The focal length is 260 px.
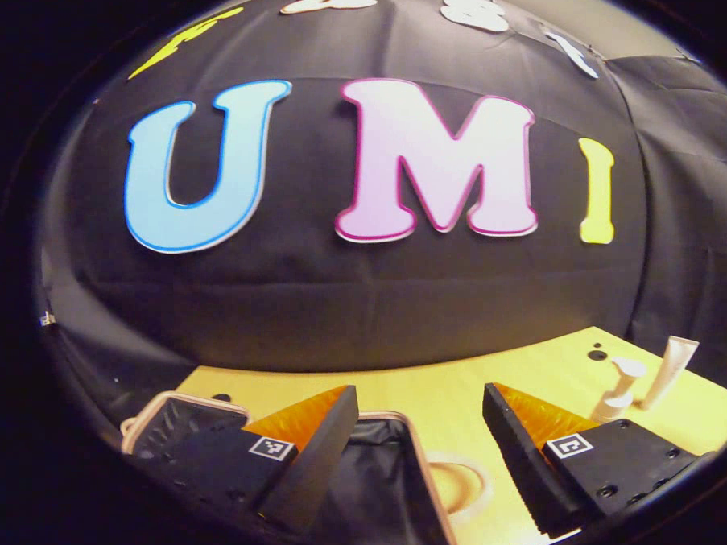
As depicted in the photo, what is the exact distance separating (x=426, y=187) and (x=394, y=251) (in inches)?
4.88

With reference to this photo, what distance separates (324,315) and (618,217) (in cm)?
74.5

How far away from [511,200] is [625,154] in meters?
0.51

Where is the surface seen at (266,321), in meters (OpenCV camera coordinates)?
(-0.180, 0.098, 0.442)

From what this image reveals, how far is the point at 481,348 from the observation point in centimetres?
49.8

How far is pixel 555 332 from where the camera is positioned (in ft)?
1.65

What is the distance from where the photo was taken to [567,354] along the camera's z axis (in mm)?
461

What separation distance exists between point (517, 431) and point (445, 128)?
0.43m

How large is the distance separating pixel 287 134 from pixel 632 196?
84.9 cm

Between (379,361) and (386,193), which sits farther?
(379,361)

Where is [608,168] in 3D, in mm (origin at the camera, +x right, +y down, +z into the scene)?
(571, -301, 371)

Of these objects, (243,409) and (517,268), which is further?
(517,268)

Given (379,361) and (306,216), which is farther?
(379,361)

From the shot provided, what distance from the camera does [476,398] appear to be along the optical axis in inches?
16.15

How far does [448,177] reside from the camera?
0.37 meters

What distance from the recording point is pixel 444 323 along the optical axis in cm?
46.6

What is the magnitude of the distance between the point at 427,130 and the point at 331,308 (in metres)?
0.36

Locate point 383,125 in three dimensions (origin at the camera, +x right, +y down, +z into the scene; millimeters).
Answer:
(17, -253, 339)

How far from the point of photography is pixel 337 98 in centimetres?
32.8

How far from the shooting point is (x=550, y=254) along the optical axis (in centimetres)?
42.5

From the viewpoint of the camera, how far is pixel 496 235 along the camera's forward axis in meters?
0.40
